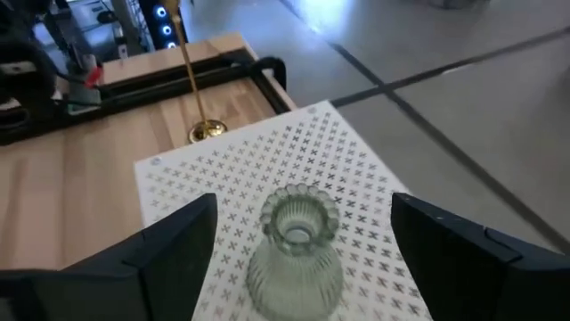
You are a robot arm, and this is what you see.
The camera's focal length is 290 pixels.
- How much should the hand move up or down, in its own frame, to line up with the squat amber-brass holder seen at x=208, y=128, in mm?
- Down 66 mm.
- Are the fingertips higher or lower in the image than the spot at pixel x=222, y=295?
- Higher.
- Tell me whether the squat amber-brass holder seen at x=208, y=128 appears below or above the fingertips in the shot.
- Above.
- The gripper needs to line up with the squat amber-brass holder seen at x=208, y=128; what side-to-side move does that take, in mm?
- Left 136 mm.
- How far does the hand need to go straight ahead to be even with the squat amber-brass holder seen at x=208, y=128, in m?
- 0.371 m.
